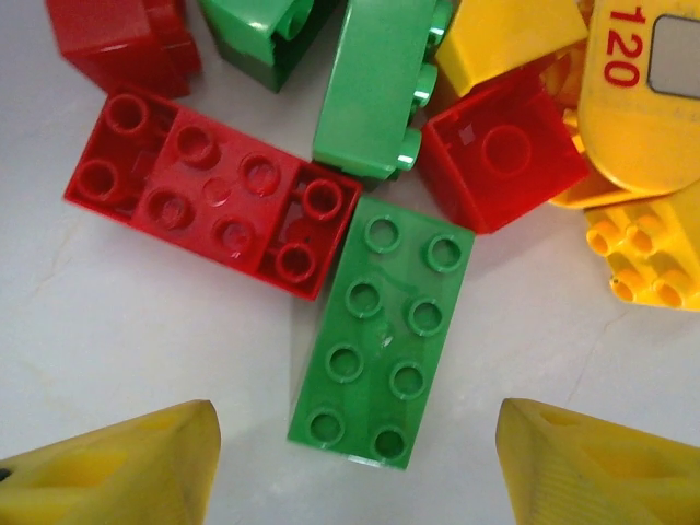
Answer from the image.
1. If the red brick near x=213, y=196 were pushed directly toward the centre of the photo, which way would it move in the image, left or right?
right
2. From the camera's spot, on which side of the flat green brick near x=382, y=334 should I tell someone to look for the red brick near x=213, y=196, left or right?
left
